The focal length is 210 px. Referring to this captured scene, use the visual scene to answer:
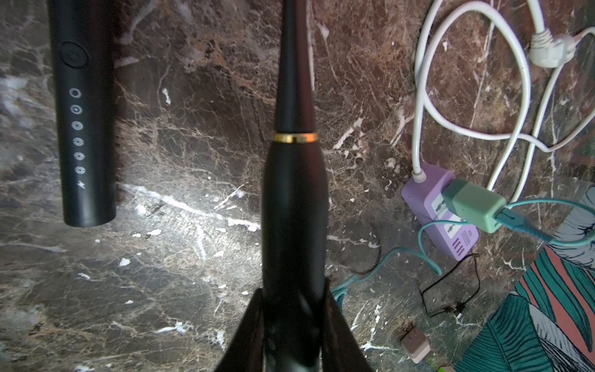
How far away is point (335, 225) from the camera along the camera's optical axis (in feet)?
0.764

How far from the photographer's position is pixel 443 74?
0.225 meters

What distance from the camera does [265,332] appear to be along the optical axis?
0.074 metres

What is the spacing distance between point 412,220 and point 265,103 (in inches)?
9.67

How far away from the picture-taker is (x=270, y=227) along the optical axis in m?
0.065

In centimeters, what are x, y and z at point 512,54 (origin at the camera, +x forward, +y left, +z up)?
(25.8, -27.4, 14.7)

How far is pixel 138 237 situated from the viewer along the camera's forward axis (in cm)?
15.9

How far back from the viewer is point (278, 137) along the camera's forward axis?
61mm

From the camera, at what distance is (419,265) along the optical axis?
32.8 cm

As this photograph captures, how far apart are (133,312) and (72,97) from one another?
0.161 metres

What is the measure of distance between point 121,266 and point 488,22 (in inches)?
16.41

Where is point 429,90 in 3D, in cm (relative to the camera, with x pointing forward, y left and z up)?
(22.4, -14.8, 9.1)

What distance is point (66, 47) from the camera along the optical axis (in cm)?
9.9

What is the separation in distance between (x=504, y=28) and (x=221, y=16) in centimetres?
30.0

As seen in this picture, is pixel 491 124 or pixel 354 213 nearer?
pixel 354 213

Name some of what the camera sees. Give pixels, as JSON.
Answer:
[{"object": "black toothbrush", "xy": [294, 193]}]

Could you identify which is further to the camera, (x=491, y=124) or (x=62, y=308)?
(x=491, y=124)

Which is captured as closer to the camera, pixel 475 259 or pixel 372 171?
pixel 372 171
